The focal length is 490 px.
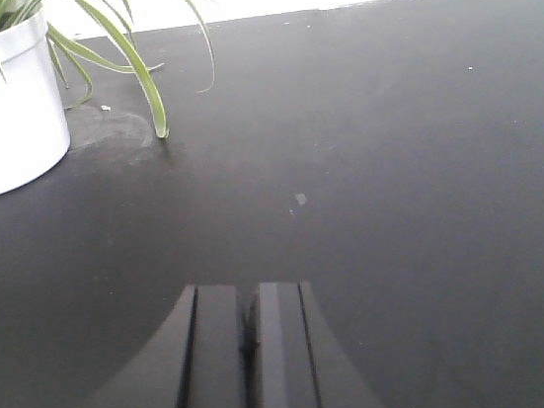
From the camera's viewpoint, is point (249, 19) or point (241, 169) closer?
point (241, 169)

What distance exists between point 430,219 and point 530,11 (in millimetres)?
447

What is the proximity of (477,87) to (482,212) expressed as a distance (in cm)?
19.4

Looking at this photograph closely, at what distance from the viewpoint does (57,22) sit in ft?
2.519

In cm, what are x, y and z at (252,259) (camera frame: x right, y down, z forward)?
(-1.3, 3.7, 32.4)

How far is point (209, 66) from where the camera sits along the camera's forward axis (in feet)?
2.009

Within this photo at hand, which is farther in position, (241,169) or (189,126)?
(189,126)

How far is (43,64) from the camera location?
0.413 metres

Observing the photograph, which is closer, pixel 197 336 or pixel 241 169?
pixel 197 336

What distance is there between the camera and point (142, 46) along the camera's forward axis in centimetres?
69.7

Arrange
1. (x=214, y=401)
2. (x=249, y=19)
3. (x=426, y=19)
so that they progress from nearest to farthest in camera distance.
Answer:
(x=214, y=401), (x=426, y=19), (x=249, y=19)

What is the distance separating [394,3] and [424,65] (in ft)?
0.793

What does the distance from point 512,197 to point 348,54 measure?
1.009ft

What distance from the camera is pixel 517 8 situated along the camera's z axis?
25.45 inches

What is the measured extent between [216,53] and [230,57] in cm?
3.0

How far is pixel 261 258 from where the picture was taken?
32.4cm

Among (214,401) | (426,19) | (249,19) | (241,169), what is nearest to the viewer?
(214,401)

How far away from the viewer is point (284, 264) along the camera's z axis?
0.318 meters

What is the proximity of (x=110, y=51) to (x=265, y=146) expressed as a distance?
15.18 inches

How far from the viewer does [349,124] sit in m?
0.451

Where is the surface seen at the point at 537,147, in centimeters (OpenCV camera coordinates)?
(20.5, -4.4, 39.0)

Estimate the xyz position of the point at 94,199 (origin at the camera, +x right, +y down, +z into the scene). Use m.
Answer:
(-0.148, -0.004, 0.399)

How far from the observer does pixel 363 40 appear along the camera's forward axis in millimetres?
617
